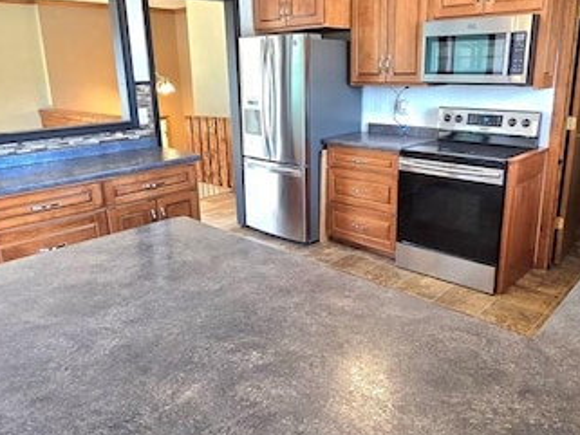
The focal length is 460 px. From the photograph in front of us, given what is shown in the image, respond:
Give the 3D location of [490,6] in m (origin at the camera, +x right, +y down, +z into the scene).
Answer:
(1.28, -1.34, 2.76)

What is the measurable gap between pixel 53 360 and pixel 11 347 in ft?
0.40

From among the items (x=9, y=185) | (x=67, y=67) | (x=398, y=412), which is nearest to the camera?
(x=398, y=412)

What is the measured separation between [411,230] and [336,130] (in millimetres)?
1086

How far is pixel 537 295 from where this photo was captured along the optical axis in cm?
290

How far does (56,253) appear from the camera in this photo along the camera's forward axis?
153 cm

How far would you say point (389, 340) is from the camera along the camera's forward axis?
97 cm

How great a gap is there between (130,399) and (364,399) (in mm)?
400

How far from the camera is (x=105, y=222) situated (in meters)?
2.83

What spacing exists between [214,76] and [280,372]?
507 centimetres

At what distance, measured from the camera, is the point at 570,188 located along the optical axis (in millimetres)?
3132

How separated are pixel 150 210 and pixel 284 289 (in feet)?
6.57

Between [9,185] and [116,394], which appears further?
[9,185]

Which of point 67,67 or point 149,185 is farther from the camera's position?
point 67,67

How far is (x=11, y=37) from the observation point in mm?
5036

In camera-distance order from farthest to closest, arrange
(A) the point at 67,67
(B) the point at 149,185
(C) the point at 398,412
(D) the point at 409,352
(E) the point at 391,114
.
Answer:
(A) the point at 67,67
(E) the point at 391,114
(B) the point at 149,185
(D) the point at 409,352
(C) the point at 398,412

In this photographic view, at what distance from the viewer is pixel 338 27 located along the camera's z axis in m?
3.53

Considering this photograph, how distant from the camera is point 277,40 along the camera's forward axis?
3433 mm

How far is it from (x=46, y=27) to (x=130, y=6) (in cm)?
258

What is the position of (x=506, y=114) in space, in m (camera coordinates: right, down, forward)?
(1.53, -0.73, 3.11)

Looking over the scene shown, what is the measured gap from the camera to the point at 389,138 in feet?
12.0

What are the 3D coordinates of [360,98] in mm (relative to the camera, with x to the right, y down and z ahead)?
(630, -1051, 3934)

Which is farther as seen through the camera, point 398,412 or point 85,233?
point 85,233
